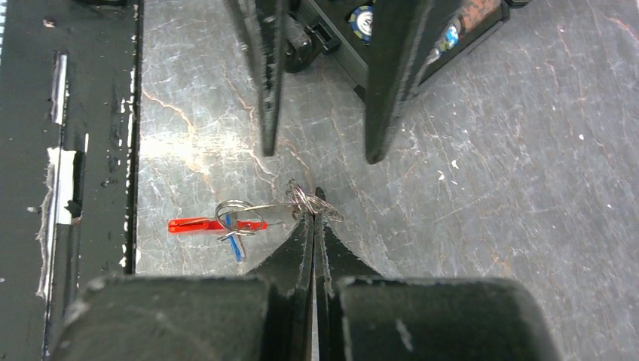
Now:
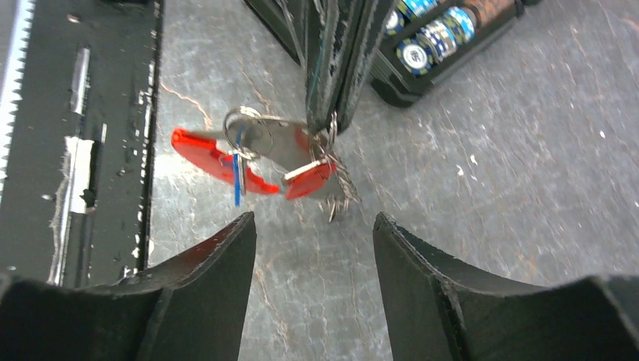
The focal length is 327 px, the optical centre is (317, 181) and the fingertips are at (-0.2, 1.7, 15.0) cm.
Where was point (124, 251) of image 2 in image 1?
[112, 261]
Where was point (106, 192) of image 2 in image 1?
[91, 203]
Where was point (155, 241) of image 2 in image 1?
[142, 251]
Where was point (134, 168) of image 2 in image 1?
[118, 178]
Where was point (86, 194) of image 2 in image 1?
[70, 205]
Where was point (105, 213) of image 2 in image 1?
[91, 223]
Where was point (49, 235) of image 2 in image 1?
[36, 247]
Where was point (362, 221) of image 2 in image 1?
[344, 227]
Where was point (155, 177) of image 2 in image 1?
[140, 187]
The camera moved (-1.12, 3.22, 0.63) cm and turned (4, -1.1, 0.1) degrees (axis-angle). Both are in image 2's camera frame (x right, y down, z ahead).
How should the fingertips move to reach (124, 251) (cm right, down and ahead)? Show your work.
Same point in image 1: (112, 261)
Lens distortion: small
Corrected for the turn = (112, 261) rotated by (-4, 1.1, -0.1) degrees = (117, 285)
Disparity in y = 285 - 251 = 34 px
Pixels from centre = 285 - 181 = 104 px
Depth = (focal length · move down - pixels from centre · move ahead) / disparity = (327 · 3.22 - 104 · 0.63) / 34 = (1052.94 - 65.52) / 34 = 987.42 / 34 = 29.0 cm
Right of the camera ≈ -17.4 cm
Down from the camera ≈ 6.3 cm
Offset = (right, down, depth) - fingertips = (-17.4, 6.3, 29.0) - (-0.2, 1.7, 15.0) = (-17.2, 4.6, 14.0) cm
Between the fingers? no
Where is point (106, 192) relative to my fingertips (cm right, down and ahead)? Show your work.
Same point in image 1: (91, 203)
Lens distortion: small
Corrected for the turn = (91, 203) rotated by (-4, 1.1, -0.1) degrees = (99, 226)
Disparity in y = 226 - 192 = 34 px
Pixels from centre = 226 - 181 = 45 px
Depth = (focal length · move down - pixels from centre · move ahead) / disparity = (327 · 3.22 - 45 · 0.63) / 34 = (1052.94 - 28.35) / 34 = 1024.59 / 34 = 30.1 cm
Right of the camera ≈ -19.7 cm
Down from the camera ≈ 1.1 cm
Offset = (right, down, depth) - fingertips = (-19.7, 1.1, 30.1) - (-0.2, 1.7, 15.0) = (-19.5, -0.6, 15.1) cm
Between the fingers? no
